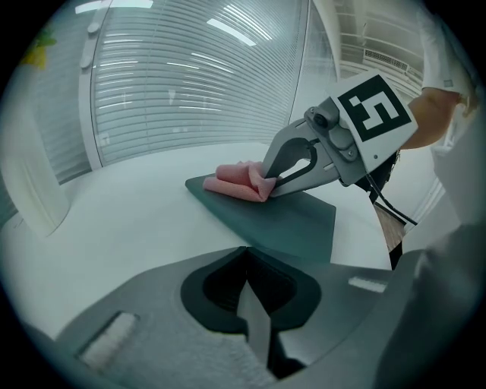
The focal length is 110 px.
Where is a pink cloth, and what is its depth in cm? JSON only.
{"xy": [241, 181], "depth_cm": 14.8}
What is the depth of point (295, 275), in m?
0.056
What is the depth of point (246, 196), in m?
0.143
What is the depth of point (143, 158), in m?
0.262
